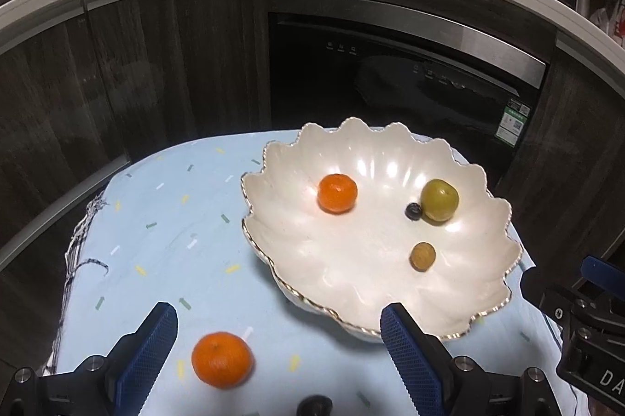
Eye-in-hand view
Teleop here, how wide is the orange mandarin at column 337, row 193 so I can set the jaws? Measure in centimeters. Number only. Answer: 4.4
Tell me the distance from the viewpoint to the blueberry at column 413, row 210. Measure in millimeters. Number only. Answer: 299
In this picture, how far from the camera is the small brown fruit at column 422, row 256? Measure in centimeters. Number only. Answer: 25.1
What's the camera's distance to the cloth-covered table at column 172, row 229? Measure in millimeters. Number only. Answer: 311
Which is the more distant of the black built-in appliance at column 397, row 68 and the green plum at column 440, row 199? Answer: black built-in appliance
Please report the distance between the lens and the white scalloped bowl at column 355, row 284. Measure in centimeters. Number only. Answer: 25.7
